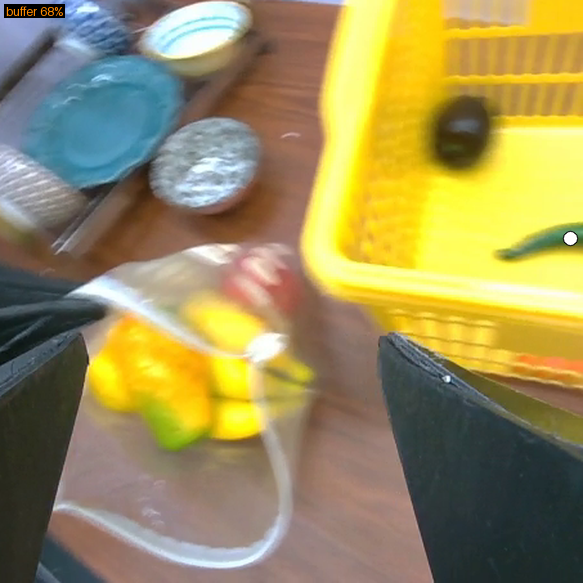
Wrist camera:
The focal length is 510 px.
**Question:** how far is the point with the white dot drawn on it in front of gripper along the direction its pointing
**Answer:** 215 mm from the fingertips.

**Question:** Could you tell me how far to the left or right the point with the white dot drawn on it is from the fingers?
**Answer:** About 284 mm right.

